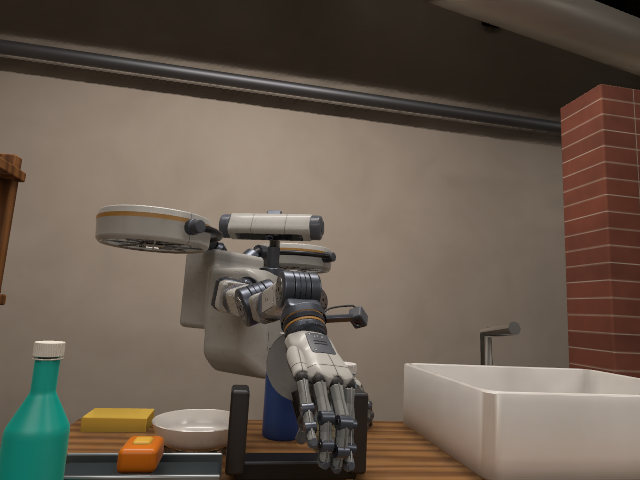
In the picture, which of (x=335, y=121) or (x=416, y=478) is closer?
(x=416, y=478)

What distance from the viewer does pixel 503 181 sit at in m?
2.749

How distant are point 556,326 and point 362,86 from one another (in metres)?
1.841

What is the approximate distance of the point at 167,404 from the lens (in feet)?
7.298

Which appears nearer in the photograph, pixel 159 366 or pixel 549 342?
pixel 159 366

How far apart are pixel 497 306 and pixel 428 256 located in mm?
507

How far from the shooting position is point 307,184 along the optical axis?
2.520m

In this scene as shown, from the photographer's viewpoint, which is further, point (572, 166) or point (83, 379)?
point (83, 379)

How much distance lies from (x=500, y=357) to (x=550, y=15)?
182.6 centimetres

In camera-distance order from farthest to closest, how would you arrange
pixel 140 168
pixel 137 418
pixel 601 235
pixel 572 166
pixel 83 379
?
pixel 140 168 > pixel 83 379 > pixel 572 166 > pixel 601 235 > pixel 137 418

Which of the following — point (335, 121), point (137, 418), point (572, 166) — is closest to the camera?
point (137, 418)

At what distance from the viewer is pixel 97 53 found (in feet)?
7.533

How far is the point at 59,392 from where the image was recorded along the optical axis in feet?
7.042

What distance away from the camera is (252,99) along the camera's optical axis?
2535 millimetres

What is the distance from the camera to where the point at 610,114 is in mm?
1894

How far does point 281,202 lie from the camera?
8.131 feet

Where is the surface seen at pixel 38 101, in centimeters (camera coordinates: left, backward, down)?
(146.1, -232.4, -71.9)

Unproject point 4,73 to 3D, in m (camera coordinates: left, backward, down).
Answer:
(1.631, -2.313, -0.861)

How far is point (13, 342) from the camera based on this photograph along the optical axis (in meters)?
2.142

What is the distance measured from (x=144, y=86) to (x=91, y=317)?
4.104ft

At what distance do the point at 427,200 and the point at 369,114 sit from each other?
0.614 metres

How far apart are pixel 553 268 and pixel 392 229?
1042 mm

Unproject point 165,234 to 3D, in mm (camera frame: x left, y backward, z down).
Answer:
(370, -1073, -13)
